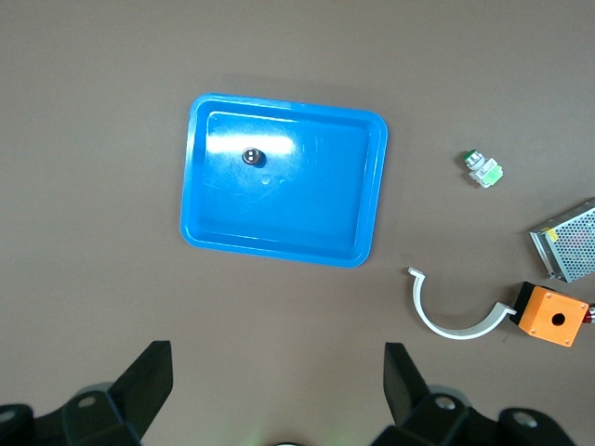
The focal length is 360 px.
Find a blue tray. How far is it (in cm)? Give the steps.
Location: (367, 186)
Endpoints: (184, 168), (380, 192)
Size in pixels = √((380 − 184)² + (192 − 168)²) = 197 px
True size ≈ 33.4 cm
Depth = focal length × true size ÷ size in pixels = 360 × 33.4 ÷ 197 = 61.0 cm
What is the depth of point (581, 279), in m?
0.621
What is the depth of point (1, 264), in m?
0.683
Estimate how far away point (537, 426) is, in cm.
9.3
